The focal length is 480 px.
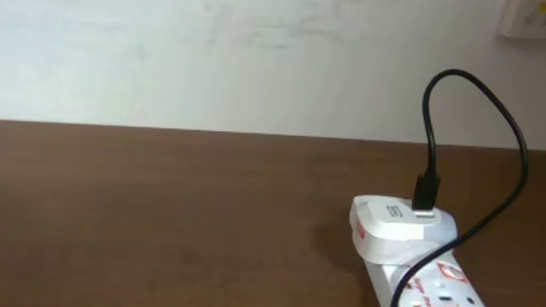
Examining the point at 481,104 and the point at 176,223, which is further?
the point at 481,104

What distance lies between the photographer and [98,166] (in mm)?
507

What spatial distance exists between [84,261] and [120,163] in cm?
17.7

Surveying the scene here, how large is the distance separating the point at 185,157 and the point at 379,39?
0.269 meters

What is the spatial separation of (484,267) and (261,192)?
8.22 inches

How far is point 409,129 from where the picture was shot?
656mm

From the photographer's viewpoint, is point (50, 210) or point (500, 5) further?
point (500, 5)

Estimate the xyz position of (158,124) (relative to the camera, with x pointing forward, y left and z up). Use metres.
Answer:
(0.616, 0.150, 0.038)

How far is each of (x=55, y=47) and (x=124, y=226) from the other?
278 millimetres

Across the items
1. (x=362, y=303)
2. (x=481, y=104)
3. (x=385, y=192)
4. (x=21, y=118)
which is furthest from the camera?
(x=481, y=104)

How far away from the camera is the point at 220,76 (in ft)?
1.962

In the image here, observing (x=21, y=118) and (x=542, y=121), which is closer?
(x=21, y=118)

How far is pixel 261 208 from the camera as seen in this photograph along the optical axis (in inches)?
18.49

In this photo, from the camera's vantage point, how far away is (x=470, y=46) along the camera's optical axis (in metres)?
0.618

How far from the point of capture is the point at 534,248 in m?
0.470

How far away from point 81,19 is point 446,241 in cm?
45.4

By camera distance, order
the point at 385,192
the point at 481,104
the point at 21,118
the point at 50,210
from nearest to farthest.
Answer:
the point at 50,210
the point at 385,192
the point at 21,118
the point at 481,104

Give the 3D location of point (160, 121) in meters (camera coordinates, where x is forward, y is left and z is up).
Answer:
(0.614, 0.148, 0.042)

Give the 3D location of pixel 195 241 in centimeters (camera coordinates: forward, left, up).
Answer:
(40.9, 6.8, -7.6)

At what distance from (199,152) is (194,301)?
253 millimetres

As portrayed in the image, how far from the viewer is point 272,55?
1.953 ft

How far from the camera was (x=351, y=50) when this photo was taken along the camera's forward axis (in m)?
0.604

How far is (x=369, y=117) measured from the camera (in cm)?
64.3
